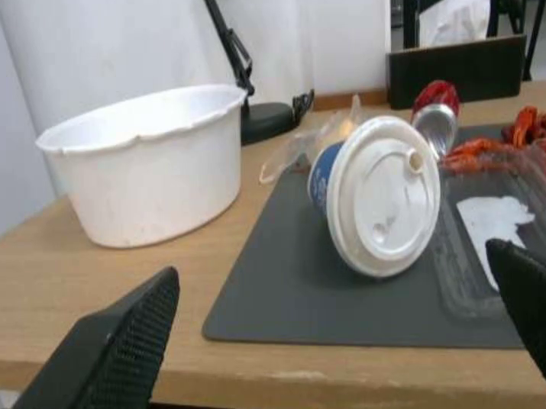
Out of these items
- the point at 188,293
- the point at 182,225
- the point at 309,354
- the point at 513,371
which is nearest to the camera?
the point at 513,371

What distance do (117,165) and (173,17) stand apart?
1.891 ft

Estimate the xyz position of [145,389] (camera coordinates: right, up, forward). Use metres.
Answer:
(-0.033, -0.036, 0.095)

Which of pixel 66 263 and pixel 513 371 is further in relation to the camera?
pixel 66 263

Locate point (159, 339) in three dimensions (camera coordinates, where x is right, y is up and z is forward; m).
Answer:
(-0.031, -0.028, 0.104)

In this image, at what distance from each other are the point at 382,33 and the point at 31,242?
2.094 feet

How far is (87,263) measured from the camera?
406 millimetres

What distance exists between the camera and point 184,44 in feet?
2.862

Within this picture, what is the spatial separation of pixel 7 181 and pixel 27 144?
9.1 cm

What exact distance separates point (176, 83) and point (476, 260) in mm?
778

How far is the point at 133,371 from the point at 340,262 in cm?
24.2

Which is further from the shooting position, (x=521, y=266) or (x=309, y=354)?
(x=309, y=354)

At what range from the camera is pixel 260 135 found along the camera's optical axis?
66.9 cm

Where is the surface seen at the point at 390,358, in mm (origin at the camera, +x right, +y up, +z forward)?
(72, -71, 219)

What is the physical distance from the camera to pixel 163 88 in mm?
916

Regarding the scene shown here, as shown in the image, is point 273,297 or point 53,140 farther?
point 53,140

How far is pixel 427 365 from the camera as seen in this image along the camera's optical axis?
20.9cm

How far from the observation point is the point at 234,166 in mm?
453

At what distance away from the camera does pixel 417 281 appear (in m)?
0.269

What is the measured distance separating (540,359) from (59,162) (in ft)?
1.355

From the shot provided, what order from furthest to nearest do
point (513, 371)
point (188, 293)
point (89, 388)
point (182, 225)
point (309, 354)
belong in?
point (182, 225) → point (188, 293) → point (309, 354) → point (513, 371) → point (89, 388)

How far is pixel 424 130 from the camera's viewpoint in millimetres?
431

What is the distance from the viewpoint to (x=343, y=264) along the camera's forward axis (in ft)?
1.012
